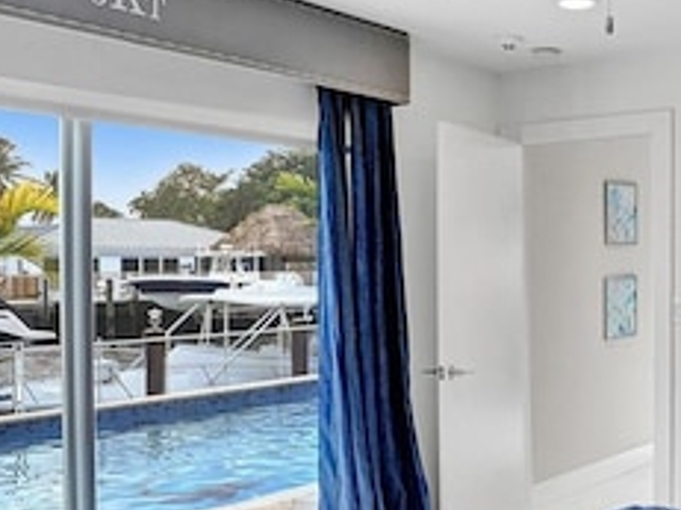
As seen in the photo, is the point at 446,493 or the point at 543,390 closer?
the point at 446,493

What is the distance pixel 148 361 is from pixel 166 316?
0.18 meters

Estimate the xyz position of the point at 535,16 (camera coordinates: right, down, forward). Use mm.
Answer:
(799, -981, 3736)

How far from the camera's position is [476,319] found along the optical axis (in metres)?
4.53

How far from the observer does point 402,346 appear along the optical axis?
13.8ft

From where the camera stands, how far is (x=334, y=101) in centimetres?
405

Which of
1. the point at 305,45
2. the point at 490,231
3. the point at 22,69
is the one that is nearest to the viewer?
the point at 22,69

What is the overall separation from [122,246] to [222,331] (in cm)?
57

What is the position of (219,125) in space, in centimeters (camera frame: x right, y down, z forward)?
(-43, -50, 382)

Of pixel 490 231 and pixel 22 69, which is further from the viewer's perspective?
pixel 490 231

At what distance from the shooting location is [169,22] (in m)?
3.38

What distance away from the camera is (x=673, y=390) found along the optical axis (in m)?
4.19

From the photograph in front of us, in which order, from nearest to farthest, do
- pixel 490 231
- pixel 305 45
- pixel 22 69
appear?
pixel 22 69 → pixel 305 45 → pixel 490 231

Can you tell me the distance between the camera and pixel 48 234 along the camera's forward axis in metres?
3.54

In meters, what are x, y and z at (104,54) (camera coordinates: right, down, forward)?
(-0.75, -0.67, 3.43)

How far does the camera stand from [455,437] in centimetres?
437

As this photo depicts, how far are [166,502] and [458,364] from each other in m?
1.39

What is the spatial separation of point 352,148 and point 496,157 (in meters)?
0.89

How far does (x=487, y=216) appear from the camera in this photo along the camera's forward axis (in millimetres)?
4579

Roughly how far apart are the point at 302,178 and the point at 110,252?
89 centimetres

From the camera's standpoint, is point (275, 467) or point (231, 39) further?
point (275, 467)

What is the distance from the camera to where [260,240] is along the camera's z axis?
4121 mm

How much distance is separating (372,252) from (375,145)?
1.54ft
